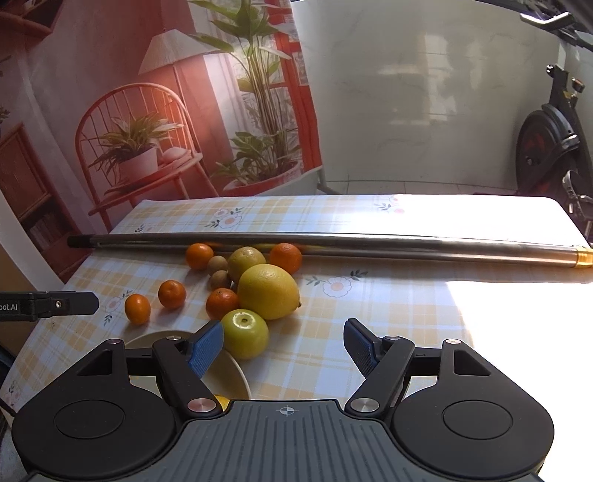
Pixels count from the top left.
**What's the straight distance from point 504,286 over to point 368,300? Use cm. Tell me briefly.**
Somewhere around 16 cm.

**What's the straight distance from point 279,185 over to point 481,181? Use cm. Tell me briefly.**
Somewhere around 106 cm.

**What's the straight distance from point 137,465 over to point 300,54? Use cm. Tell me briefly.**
Somewhere around 117 cm.

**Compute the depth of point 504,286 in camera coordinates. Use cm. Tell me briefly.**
Roughly 24 cm from the viewpoint.

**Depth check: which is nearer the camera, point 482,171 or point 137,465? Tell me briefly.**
I'd say point 137,465.

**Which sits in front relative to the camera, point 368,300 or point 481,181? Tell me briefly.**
Closer: point 368,300

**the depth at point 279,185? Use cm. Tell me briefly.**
I'd estimate 112 cm.

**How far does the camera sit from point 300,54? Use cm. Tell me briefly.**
Around 86 cm.

